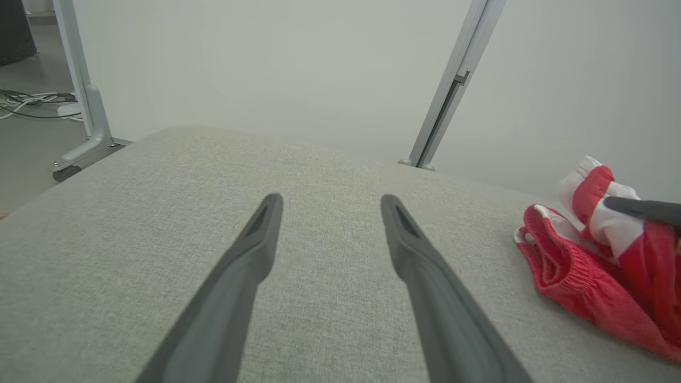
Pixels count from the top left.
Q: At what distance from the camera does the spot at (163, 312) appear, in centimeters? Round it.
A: Around 18 centimeters.
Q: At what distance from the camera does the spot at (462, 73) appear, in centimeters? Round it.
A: Around 63 centimeters.
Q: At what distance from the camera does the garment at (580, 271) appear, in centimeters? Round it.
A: Around 20 centimeters.
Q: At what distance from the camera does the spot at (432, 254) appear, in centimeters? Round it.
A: Around 8 centimeters.
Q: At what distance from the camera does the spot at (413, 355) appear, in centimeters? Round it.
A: Around 18 centimeters.
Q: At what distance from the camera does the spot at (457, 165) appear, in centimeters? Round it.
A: Around 76 centimeters.
